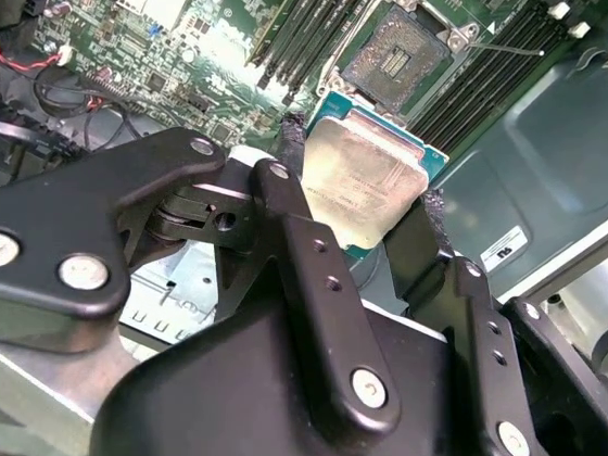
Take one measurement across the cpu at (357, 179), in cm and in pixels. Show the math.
Physical span ≈ 4.1 cm
Endpoints: (306, 147), (407, 211)
Span in pixels = √((407 - 306)² + (211 - 147)²) = 120 px
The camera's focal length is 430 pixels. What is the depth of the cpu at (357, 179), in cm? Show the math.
Depth = focal length · physical span / span in pixels = 430 · 4.1 / 120 = 14.7 cm
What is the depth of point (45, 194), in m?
0.07
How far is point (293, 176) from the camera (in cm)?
11.3
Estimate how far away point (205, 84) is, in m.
0.31
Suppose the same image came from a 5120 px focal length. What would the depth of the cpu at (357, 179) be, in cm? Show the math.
Depth = focal length · physical span / span in pixels = 5120 · 4.1 / 120 = 174.9 cm
